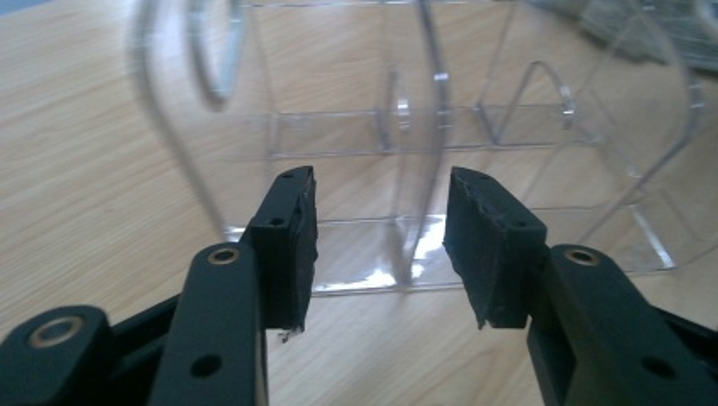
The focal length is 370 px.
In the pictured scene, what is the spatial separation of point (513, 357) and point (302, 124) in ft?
0.67

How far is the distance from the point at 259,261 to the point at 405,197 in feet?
0.55

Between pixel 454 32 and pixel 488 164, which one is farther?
pixel 454 32

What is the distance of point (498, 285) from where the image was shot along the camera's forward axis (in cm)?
8.1

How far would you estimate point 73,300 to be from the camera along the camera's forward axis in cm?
19.6

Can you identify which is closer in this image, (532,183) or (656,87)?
(532,183)

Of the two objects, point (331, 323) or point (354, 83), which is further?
point (354, 83)

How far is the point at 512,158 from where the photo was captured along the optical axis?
25.9cm

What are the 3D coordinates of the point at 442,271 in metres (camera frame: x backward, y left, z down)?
(-0.210, -0.048, 0.039)

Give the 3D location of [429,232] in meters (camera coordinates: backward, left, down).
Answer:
(-0.225, -0.043, 0.018)

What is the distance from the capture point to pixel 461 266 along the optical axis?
0.327 ft

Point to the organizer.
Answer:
(441,127)

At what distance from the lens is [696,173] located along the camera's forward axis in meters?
0.26

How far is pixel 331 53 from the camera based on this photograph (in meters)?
0.33

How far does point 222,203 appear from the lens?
0.767 ft

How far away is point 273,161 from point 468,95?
164 millimetres

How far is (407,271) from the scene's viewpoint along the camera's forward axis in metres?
0.21

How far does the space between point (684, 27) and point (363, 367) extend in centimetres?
40.6
